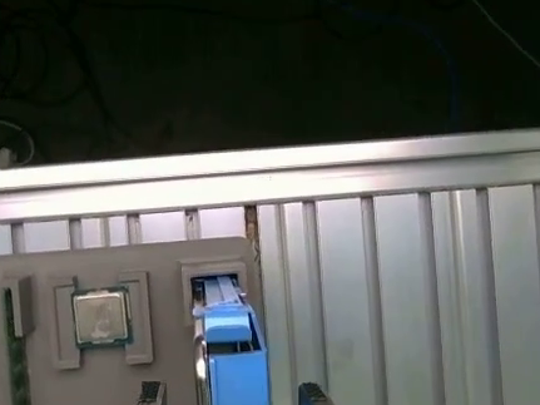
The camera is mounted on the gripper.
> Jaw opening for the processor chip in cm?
approx. 3.4cm
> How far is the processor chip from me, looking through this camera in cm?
approx. 31.6cm
